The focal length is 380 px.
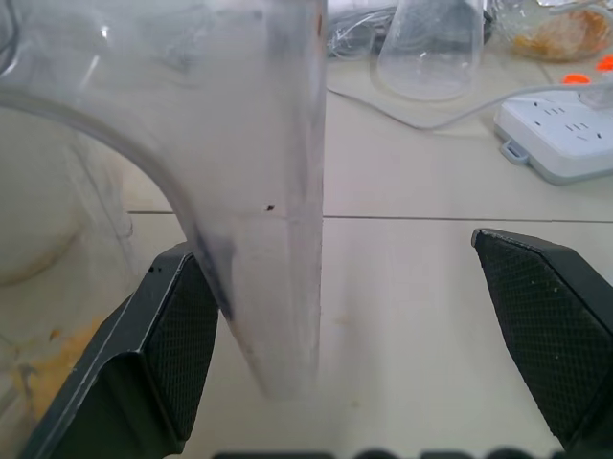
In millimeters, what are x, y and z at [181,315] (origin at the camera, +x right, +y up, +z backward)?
(-21, -16, -68)

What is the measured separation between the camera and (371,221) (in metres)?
0.238

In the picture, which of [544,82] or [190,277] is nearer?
[190,277]

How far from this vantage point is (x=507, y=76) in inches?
14.33

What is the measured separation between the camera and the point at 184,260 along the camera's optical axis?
0.073 metres

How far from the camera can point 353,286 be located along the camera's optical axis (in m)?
0.204

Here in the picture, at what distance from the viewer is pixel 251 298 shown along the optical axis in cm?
7.5

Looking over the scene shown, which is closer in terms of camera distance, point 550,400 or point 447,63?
point 550,400

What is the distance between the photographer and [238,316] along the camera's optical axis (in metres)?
0.080

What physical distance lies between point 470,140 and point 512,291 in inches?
9.89

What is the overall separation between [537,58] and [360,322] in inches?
14.64

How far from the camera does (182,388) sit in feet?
0.220

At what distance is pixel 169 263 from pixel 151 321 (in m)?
0.014

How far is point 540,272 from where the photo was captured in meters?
0.072

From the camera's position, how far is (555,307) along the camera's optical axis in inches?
2.66

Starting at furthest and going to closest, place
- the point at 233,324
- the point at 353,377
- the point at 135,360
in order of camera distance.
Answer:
the point at 353,377, the point at 233,324, the point at 135,360

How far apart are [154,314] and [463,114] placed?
1.059 ft

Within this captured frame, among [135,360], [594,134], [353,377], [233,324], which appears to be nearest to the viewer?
[135,360]

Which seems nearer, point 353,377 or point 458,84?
point 353,377

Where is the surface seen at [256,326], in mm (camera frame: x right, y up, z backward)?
(-10, -22, -84)

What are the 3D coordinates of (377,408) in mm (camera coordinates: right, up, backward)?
(32, -76, -158)

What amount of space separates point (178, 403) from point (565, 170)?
29.2 cm
